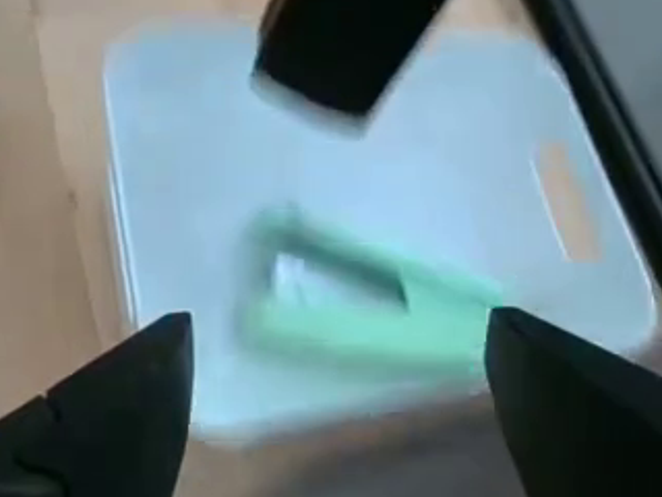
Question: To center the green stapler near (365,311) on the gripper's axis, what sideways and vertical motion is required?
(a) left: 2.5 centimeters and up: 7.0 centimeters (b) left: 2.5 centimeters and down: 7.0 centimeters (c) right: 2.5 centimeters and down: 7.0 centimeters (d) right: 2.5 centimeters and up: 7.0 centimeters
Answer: (c)

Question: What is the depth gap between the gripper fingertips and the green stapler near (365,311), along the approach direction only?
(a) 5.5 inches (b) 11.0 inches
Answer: (a)

